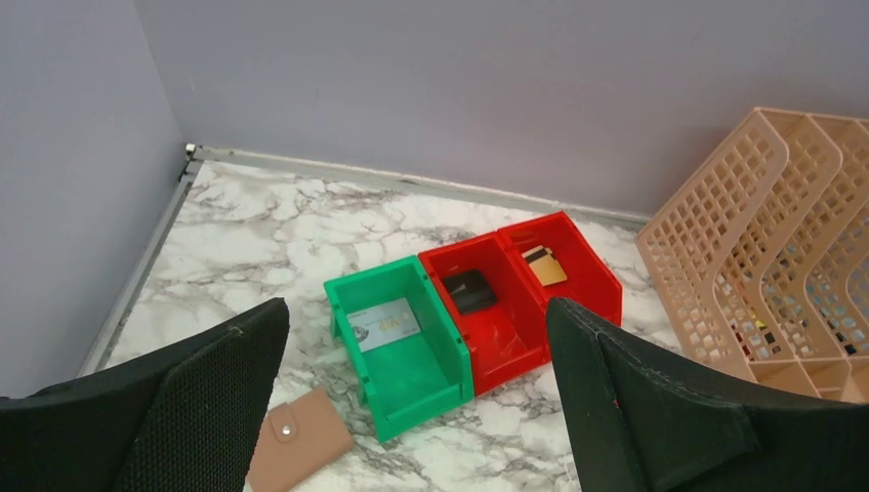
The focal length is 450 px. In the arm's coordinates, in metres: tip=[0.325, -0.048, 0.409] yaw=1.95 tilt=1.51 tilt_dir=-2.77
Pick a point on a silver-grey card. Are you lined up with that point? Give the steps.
Silver-grey card: pixel (385, 324)
Spot straight below the gripper: (353, 491)
Error right in the picture ≈ 0.021 m
Error up in the picture ≈ 0.193 m
Picture right, in the arm's axes = (cos(yaw), sin(yaw)) = (cos(1.95), sin(1.95)) = (-0.370, 0.929)
Picture up, in the arm's axes = (-sin(yaw), cos(yaw)) = (-0.929, -0.370)
Move = error right · picture right + error up · picture up = 0.021 · (-0.370, 0.929) + 0.193 · (-0.929, -0.370) = (-0.187, -0.052) m
New position = tip + move = (0.325, -0.048) + (-0.187, -0.052) = (0.138, -0.100) m
Length of the move = √((-0.187)² + (-0.052)²) = 0.194 m
Lined up (within 0.02 m)? 0.194 ≥ 0.02, so no
